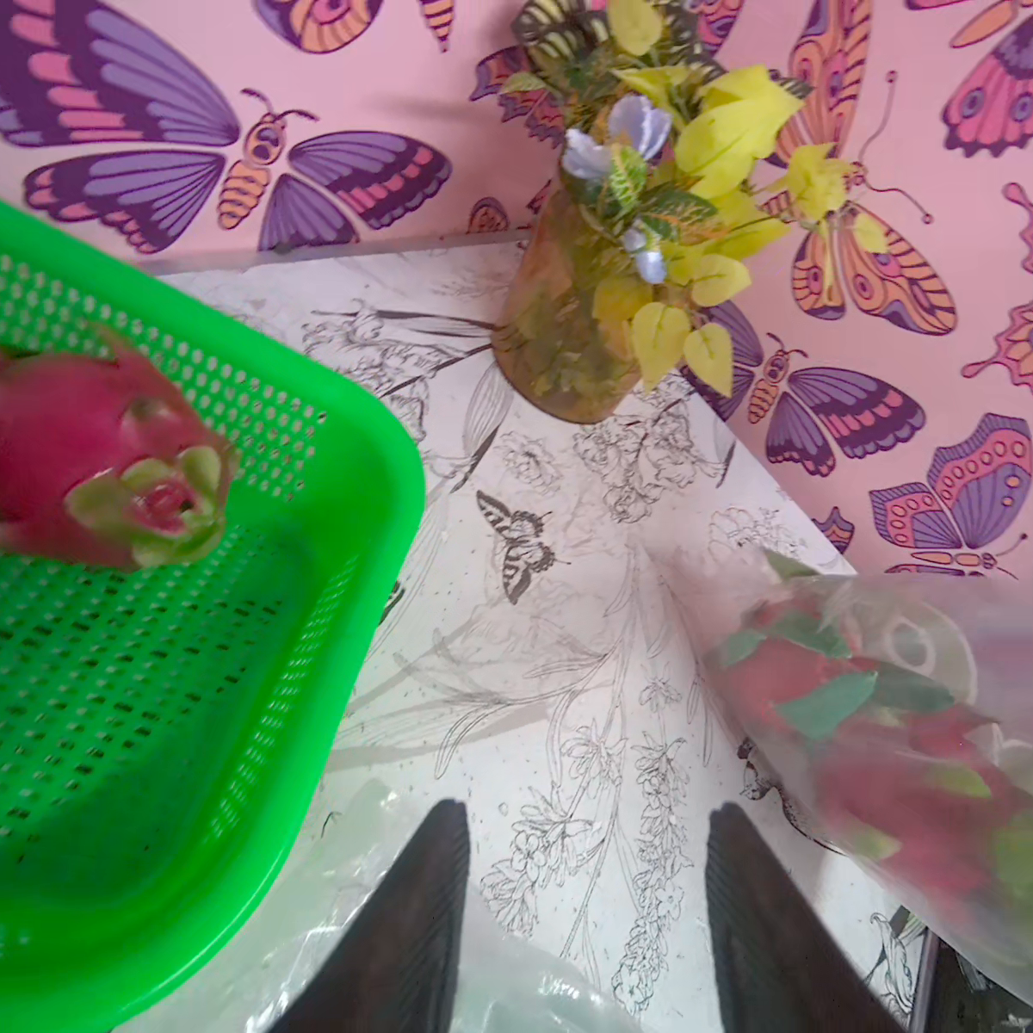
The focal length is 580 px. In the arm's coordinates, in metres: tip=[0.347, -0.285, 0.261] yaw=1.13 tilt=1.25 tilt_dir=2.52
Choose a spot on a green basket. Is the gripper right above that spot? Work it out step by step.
Green basket: at (328, 626)
Where the gripper would land: (328, 982)
Offset right in the image ≈ -0.047 m
Offset up in the image ≈ 0.118 m
Image right, in the arm's axes = (cos(yaw), sin(yaw)) = (cos(1.13), sin(1.13)) = (0.427, 0.904)
Image up, in the arm's axes = (-sin(yaw), cos(yaw)) = (-0.904, 0.427)
Move = offset right · image right + offset up · image up = -0.047 · (0.427, 0.904) + 0.118 · (-0.904, 0.427) = (-0.127, 0.008) m
Target = tip + move = (0.347, -0.285) + (-0.127, 0.008) = (0.220, -0.277) m
Length of the move = √((-0.127)² + 0.008²) = 0.127 m
Lined up (within 0.02 m)? 0.127 ≥ 0.02, so no
